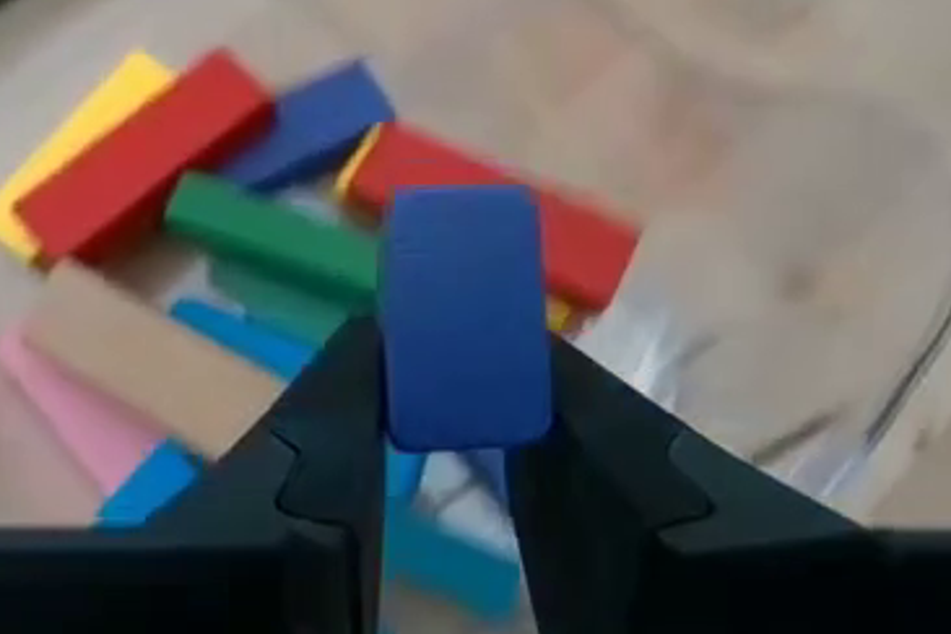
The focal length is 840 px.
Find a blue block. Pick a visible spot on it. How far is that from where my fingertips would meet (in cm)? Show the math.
Where the fingertips would meet: pixel (438, 370), depth ≈ 11.0 cm
Blue block: pixel (463, 310), depth ≈ 7.7 cm
Forward = object depth − fingertip depth = 7.7 − 11.0 = -3.3 cm
Right of the fingertips ≈ -0.1 cm
Down from the fingertips ≈ -1.1 cm
Distance = √(forward² + right² + down²) = √((-3.3)² + (-0.1)² + (-1.1)²) = 3.5 cm
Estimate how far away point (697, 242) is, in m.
0.25
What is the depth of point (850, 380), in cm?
23.4
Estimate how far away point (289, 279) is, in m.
0.22
